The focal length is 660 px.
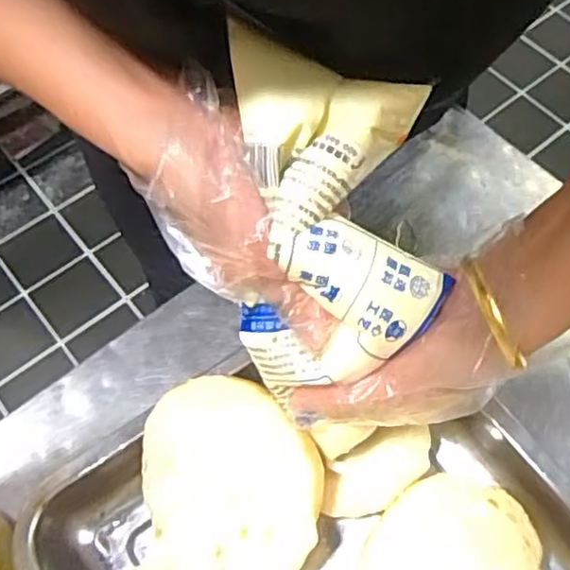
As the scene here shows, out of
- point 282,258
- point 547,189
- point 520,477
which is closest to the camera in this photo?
point 282,258

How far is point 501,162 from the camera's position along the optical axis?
50.4 cm

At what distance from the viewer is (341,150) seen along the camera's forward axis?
0.991 ft

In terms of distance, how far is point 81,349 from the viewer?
4.558 feet

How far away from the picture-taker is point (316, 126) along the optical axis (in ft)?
0.999

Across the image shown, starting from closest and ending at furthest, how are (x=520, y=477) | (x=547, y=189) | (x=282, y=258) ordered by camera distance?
1. (x=282, y=258)
2. (x=520, y=477)
3. (x=547, y=189)

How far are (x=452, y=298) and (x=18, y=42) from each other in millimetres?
236

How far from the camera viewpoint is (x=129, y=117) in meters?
0.322

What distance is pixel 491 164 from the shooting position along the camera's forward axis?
0.505 m

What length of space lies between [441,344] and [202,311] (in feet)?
0.706

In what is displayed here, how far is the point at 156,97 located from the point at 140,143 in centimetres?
2.4

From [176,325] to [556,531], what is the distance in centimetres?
27.9

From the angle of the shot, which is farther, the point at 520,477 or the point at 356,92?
the point at 520,477

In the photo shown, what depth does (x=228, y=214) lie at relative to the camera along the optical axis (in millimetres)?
308

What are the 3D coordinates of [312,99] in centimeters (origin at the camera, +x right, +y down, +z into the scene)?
(1.5, -8.4, 30.4)

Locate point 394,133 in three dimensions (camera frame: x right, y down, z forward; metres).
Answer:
(0.055, -0.073, 0.317)

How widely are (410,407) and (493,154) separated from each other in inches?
10.82

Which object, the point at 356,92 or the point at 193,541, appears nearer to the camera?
the point at 356,92

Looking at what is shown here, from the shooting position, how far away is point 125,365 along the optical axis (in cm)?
46.6

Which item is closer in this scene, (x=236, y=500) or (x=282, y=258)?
(x=282, y=258)

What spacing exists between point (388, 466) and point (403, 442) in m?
0.016

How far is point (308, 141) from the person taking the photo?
12.10 inches

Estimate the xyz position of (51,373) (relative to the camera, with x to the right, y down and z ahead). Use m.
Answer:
(-0.432, 0.173, 1.356)
